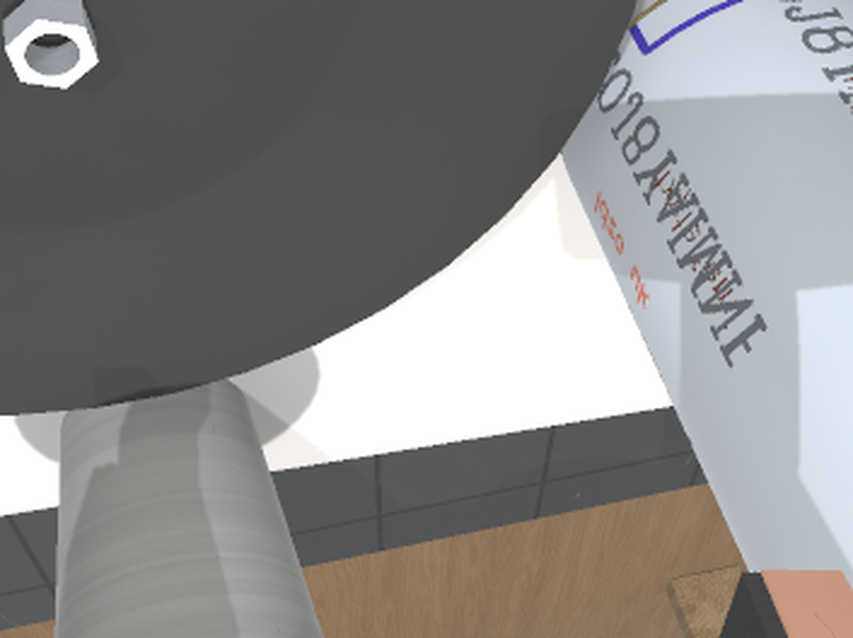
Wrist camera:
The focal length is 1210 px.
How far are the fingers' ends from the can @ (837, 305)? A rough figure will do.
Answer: 112mm
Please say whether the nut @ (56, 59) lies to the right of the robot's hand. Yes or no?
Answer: no
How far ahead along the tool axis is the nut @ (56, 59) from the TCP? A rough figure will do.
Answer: 105mm
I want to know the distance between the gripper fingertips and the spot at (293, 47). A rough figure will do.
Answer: 118mm
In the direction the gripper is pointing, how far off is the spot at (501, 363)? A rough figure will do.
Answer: 163mm
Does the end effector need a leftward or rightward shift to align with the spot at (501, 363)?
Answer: right
